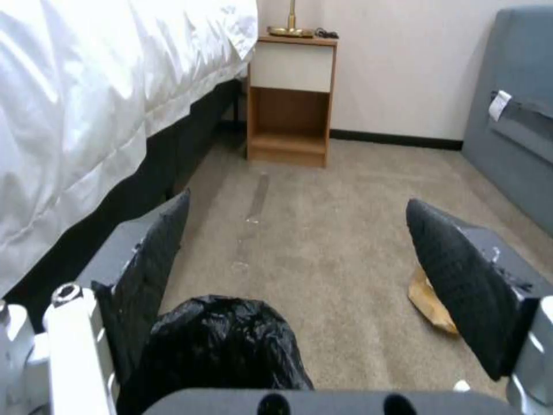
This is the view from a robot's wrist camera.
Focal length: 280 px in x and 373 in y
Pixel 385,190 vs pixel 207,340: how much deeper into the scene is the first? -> It's 0.95 meters farther away.
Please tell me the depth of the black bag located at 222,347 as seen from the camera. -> Close to 0.31 meters.
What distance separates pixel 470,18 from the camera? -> That's 1.46 meters.
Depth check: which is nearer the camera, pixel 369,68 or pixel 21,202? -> Pixel 21,202 is closer to the camera.
